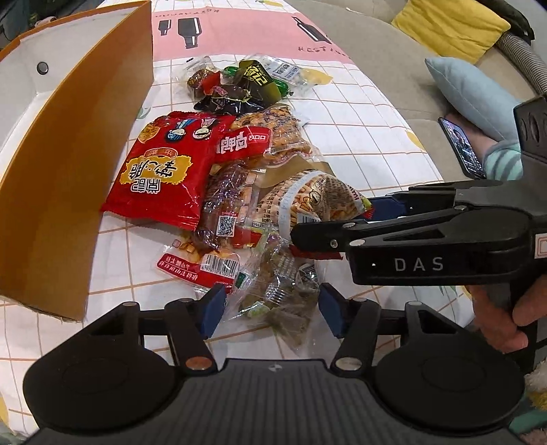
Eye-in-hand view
- depth reading for the long open box: 11.9 cm
- distance to the spot at [299, 105] minus distance to the spot at [430, 194]: 13.9 cm
- large red chip bag pixel: [164, 178]
- can see the pale blue cushion: yep
- distance camera to the phone: 37.5 cm
